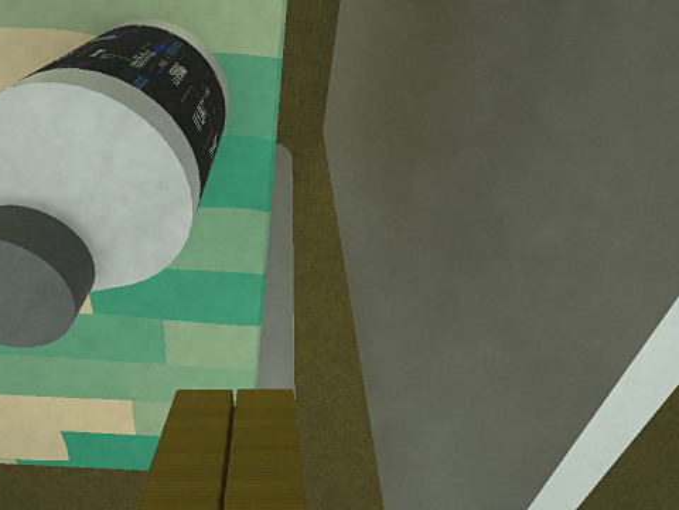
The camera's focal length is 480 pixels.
**Question:** Please compare the surface at <335, 274> and the bottle at <79, 182> and say which is nearer to the camera. Answer in a sentence.
**Answer:** The bottle at <79, 182> is nearer the lens.

**Question:** Estimate the camera's range to the surface at <610, 6>. Tell me briefly.
**Answer:** 0.178 m from the camera.

**Question:** Now find how far the surface at <678, 421> is from the bottle at <79, 182>. Answer in a sentence.
**Answer:** They're about 2.327 m apart.

**Question:** i need the depth for the surface at <176, 211>
Tell me briefly.
**Answer:** 0.130 m or so.

**Question:** How far does the surface at <678, 421> lie from the point of view of this shot? Tell me briefly.
**Answer:** Roughly 1.912 m from the viewpoint.

**Question:** distance from camera to the surface at <227, 180>? Tell me briefly.
**Answer:** Close to 0.241 m.

**Question:** i need the depth for the surface at <108, 495>
Tell me briefly.
**Answer:** Roughly 1.952 m.

**Question:** Between the surface at <610, 6> and the surface at <227, 180>, what's the distance? Tell me briefly.
**Answer:** Just about 0.173 m.

